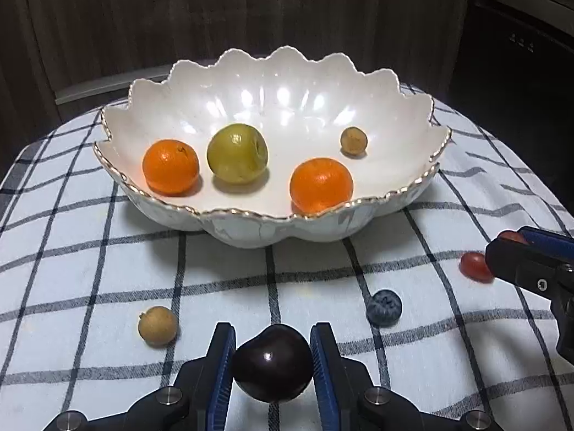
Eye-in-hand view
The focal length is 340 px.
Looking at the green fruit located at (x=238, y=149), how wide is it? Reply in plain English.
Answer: A grasp on the green fruit located at (x=238, y=149) requires a jaw opening of about 47 mm.
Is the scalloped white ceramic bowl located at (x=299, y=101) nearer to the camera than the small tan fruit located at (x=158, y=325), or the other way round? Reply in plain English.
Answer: Between the small tan fruit located at (x=158, y=325) and the scalloped white ceramic bowl located at (x=299, y=101), the one that comes first in depth is the small tan fruit.
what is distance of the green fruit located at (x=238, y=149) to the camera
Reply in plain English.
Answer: The range from the camera to the green fruit located at (x=238, y=149) is 241 mm.
